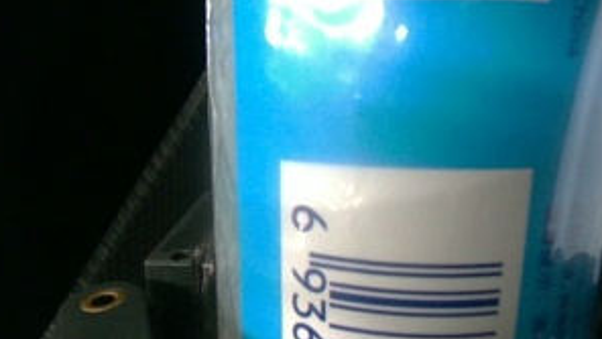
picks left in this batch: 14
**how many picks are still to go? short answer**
14 picks

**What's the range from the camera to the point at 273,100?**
5.6 cm

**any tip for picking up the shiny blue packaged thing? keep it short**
grip gently, don't crush it

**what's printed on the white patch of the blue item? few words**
barcode stripes with digits

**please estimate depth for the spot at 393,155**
5.1 cm

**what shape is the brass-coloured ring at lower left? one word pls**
round

